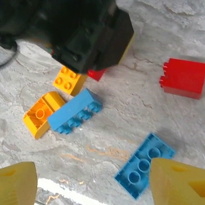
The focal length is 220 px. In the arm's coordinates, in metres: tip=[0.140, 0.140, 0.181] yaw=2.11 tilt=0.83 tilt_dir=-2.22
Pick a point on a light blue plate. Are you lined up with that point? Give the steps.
Light blue plate: pixel (145, 164)
Where the gripper would land if lowered vertically: (147, 161)
Error right in the image ≈ -0.003 m
Error up in the image ≈ -0.003 m
Image right, in the arm's axes = (cos(yaw), sin(yaw)) = (cos(2.11), sin(2.11)) = (-0.513, 0.858)
Image up, in the arm's axes = (-sin(yaw), cos(yaw)) = (-0.858, -0.513)
Move = error right · image right + error up · image up = -0.003 · (-0.513, 0.858) + (-0.003) · (-0.858, -0.513) = (0.004, -0.001) m
New position = tip + move = (0.140, 0.140) + (0.004, -0.001) = (0.144, 0.139) m
Length of the move = √(0.004² + (-0.001)²) = 0.004 m
Lined up (within 0.02 m)? 0.004 < 0.02, so yes
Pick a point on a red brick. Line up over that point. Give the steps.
Red brick: pixel (184, 78)
Where the gripper would land if lowered vertically: (147, 161)
Error right in the image ≈ 0.046 m
Error up in the image ≈ 0.079 m
Image right, in the arm's axes = (cos(yaw), sin(yaw)) = (cos(2.11), sin(2.11)) = (-0.513, 0.858)
Image up, in the arm's axes = (-sin(yaw), cos(yaw)) = (-0.858, -0.513)
Move = error right · image right + error up · image up = 0.046 · (-0.513, 0.858) + 0.079 · (-0.858, -0.513) = (-0.091, -0.001) m
New position = tip + move = (0.140, 0.140) + (-0.091, -0.001) = (0.049, 0.139) m
Length of the move = √((-0.091)² + (-0.001)²) = 0.091 m
Lined up already (within 0.02 m)? 0.091 ≥ 0.02, so no
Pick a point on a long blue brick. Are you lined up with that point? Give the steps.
Long blue brick: pixel (74, 111)
Where the gripper would land if lowered vertically: (147, 161)
Error right in the image ≈ -0.078 m
Error up in the image ≈ 0.058 m
Image right, in the arm's axes = (cos(yaw), sin(yaw)) = (cos(2.11), sin(2.11)) = (-0.513, 0.858)
Image up, in the arm's axes = (-sin(yaw), cos(yaw)) = (-0.858, -0.513)
Move = error right · image right + error up · image up = -0.078 · (-0.513, 0.858) + 0.058 · (-0.858, -0.513) = (-0.010, -0.097) m
New position = tip + move = (0.140, 0.140) + (-0.010, -0.097) = (0.130, 0.043) m
Length of the move = √((-0.010)² + (-0.097)²) = 0.098 m
Lined up (within 0.02 m)? 0.098 ≥ 0.02, so no
